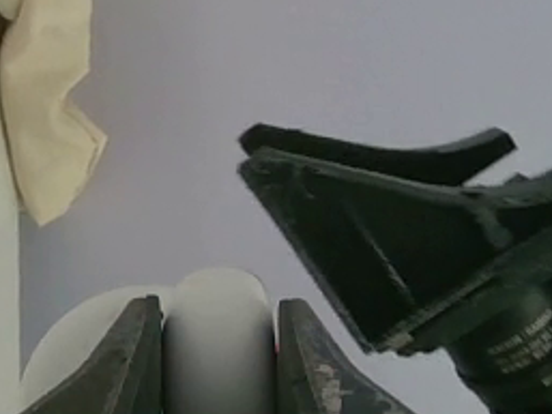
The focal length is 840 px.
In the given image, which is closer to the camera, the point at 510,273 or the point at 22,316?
the point at 510,273

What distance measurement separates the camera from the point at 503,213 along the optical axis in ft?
0.955

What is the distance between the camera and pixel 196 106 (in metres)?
0.820

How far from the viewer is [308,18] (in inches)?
32.63

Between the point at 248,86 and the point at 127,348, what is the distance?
2.374 feet

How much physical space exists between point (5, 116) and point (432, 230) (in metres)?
0.481

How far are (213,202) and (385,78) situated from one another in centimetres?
20.9

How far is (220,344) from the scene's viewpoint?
140 millimetres

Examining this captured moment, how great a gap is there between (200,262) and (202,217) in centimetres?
4.4

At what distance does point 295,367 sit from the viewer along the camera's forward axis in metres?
0.112

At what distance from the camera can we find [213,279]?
151 mm

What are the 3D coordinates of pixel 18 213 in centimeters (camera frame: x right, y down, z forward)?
(-24.0, 0.6, 76.8)

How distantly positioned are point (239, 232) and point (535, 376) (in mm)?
509

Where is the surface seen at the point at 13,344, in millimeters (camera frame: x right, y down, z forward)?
(-232, 122, 731)

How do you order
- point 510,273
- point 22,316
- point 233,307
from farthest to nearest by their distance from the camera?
point 22,316, point 510,273, point 233,307

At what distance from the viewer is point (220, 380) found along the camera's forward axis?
0.138 metres

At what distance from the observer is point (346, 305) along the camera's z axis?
301mm

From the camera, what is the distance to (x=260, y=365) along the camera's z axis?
14.1 centimetres

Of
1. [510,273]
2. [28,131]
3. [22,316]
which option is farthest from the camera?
[22,316]

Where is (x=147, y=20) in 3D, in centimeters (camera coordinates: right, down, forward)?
(-12.7, -18.3, 81.7)

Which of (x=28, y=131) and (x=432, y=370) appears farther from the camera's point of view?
(x=432, y=370)
